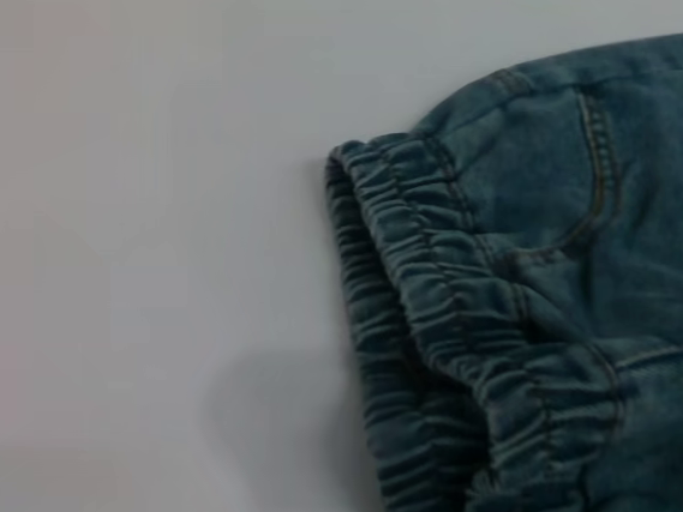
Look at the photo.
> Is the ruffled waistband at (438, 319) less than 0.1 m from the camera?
No
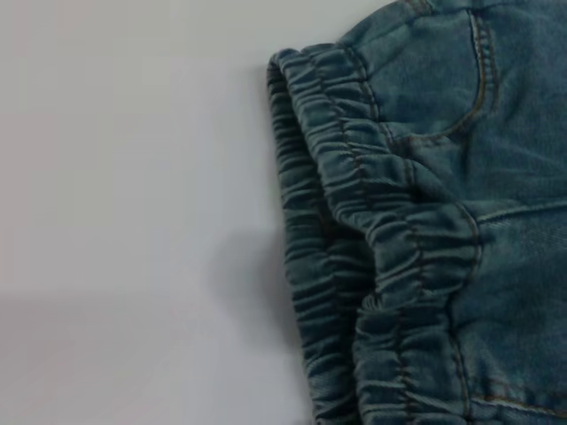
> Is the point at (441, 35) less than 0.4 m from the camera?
Yes
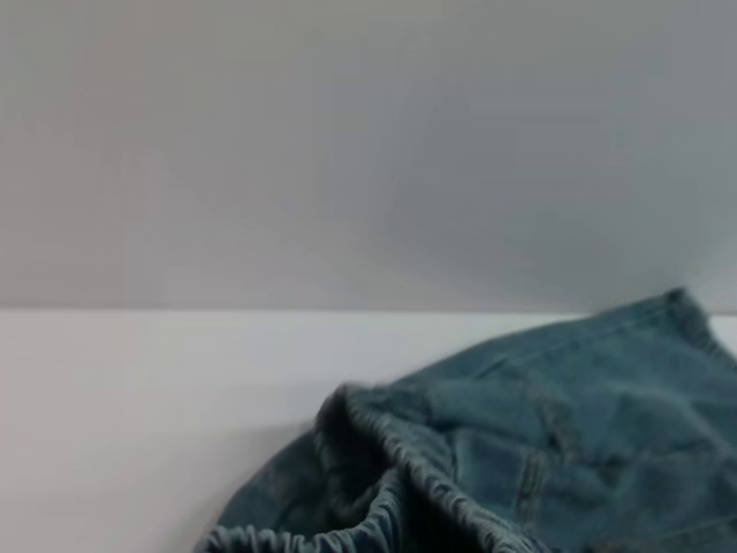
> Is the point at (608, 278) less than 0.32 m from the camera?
No
